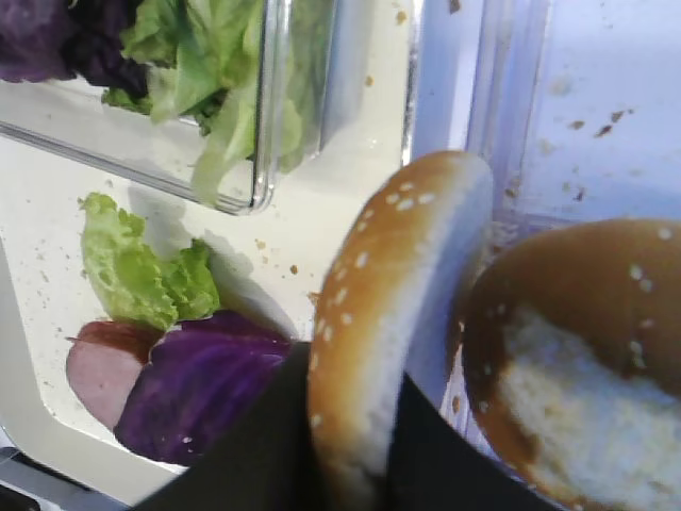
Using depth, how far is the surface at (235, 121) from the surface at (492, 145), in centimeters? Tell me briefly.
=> It's about 8.5 cm.
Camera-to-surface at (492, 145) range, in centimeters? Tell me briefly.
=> I'd say 17.2 cm.
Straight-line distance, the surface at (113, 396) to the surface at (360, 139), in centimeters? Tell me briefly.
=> Best guess: 15.6 cm.
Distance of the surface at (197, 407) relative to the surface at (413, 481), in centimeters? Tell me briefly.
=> My estimate is 16.7 cm.
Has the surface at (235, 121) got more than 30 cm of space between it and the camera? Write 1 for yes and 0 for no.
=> 0
